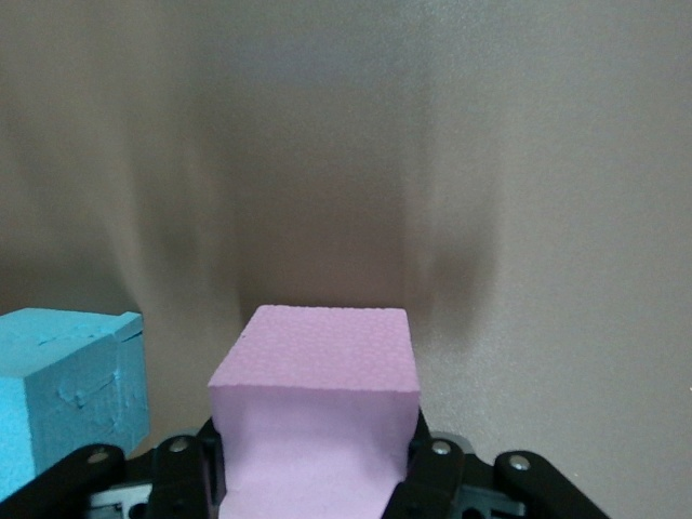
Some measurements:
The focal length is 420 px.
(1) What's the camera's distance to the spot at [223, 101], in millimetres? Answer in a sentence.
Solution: In camera coordinates, the spot at [223, 101] has a depth of 163 millimetres.
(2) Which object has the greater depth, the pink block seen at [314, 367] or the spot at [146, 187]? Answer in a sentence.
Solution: Depth comparison of the pink block seen at [314, 367] and the spot at [146, 187]: the farther is the spot at [146, 187].
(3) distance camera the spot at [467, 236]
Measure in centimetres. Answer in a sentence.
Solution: The spot at [467, 236] is at a depth of 16.2 centimetres.
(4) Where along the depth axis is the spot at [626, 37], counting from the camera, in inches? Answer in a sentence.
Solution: The estimated depth of the spot at [626, 37] from the camera is 5.6 inches.
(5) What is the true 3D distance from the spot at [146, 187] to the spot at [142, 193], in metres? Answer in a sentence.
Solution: From the spot at [146, 187] to the spot at [142, 193] it is 0.003 metres.
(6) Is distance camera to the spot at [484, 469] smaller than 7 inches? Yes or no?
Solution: yes
